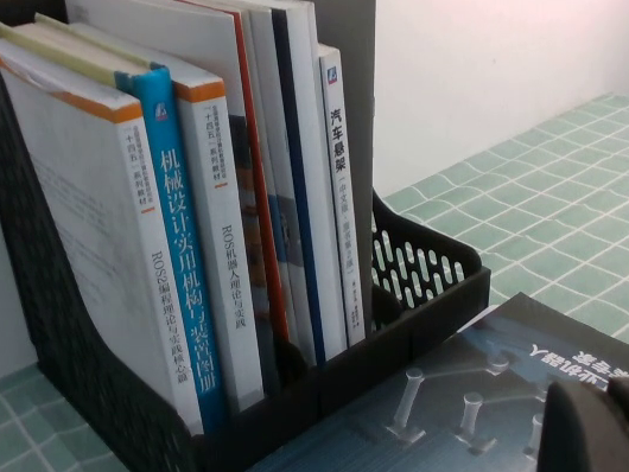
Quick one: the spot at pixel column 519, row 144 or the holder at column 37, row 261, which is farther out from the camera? The spot at pixel column 519, row 144.
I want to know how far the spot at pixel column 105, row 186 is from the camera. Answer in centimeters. About 33.8 cm.
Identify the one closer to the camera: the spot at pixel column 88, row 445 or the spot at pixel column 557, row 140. The spot at pixel column 88, row 445.
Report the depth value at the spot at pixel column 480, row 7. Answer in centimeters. About 86.5 cm.
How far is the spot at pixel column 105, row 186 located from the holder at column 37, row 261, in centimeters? About 18.4 cm.
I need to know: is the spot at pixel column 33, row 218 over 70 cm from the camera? No.
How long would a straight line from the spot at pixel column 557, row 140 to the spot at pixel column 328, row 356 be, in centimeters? About 63.9 cm.
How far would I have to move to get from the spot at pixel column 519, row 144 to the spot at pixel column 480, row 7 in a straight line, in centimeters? About 18.7 cm.
